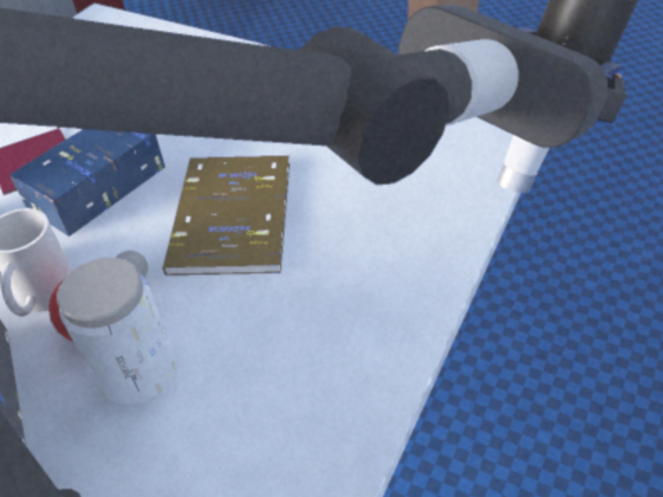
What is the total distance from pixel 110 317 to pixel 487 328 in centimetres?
140.5

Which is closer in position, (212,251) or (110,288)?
(110,288)

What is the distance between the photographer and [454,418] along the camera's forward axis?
1659 mm

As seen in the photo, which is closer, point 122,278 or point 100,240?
point 122,278

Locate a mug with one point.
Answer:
[27, 263]

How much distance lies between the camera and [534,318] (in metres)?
1.854

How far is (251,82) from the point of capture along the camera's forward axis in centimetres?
25.4

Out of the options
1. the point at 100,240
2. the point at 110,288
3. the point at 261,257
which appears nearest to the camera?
the point at 110,288

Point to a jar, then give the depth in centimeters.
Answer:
[117,329], 60.5 centimeters

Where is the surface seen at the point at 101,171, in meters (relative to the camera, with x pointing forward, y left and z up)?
(0.866, 0.299, 0.101)

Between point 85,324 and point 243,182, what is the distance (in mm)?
362

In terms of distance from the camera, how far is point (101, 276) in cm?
62.3

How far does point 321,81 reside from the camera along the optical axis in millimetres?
267

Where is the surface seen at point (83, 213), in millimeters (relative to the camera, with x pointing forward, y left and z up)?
(872, 324, 47)

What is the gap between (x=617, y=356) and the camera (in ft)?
5.772

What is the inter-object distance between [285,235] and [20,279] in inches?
12.26

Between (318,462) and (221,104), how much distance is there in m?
0.473

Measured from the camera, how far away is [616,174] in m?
2.248

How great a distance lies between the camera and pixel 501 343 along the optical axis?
1803 mm
